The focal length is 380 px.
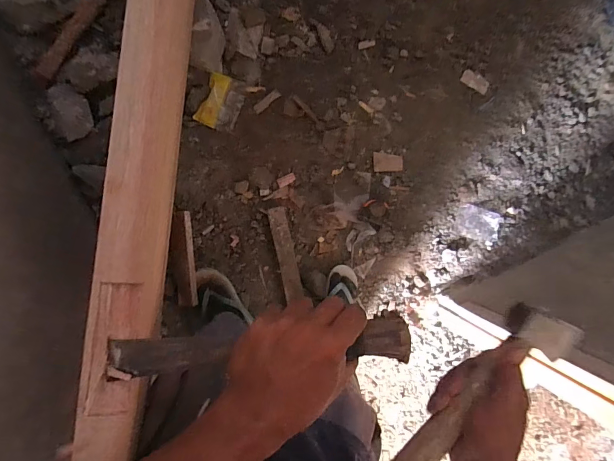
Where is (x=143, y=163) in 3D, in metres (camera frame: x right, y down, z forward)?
(-0.130, -0.054, 0.318)

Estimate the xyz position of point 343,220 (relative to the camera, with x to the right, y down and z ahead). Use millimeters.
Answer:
(116, -31, 1149)

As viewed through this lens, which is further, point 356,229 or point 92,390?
point 356,229

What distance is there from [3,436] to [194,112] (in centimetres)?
81.4

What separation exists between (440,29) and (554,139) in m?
0.512

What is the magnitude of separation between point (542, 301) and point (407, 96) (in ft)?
2.277

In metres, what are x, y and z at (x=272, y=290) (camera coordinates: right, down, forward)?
(-0.096, 0.175, 1.119)

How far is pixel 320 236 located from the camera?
114.4cm

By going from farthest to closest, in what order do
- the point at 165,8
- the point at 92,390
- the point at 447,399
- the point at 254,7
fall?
the point at 254,7 → the point at 447,399 → the point at 165,8 → the point at 92,390

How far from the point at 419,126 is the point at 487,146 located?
225 mm

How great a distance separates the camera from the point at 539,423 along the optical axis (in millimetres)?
1221

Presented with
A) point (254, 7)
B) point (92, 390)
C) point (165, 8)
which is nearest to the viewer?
point (92, 390)

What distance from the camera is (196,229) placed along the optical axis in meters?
1.085

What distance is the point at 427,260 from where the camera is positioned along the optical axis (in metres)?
1.143

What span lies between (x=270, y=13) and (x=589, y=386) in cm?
117.3

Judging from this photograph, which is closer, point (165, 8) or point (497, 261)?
point (165, 8)

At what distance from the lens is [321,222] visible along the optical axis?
3.756ft

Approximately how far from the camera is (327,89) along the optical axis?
1109 millimetres

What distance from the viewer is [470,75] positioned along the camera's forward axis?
1.125 meters

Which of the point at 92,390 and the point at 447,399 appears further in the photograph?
the point at 447,399

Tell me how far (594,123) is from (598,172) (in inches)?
6.35

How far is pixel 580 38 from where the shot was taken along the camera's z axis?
112.9 cm

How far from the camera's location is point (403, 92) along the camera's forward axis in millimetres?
1133
